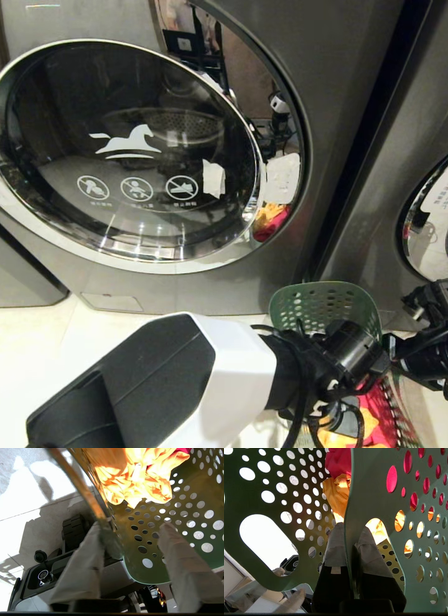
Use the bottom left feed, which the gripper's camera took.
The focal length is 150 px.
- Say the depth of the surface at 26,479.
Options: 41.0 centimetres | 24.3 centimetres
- 41.0 centimetres
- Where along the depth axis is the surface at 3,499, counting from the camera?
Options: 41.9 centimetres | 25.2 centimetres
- 41.9 centimetres
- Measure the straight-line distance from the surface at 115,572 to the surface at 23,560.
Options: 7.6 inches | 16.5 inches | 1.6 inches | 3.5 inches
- 16.5 inches
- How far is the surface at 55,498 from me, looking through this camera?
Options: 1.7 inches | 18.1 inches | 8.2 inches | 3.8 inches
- 18.1 inches
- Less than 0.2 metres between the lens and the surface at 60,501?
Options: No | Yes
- No
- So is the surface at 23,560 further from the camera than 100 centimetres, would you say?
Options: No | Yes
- No
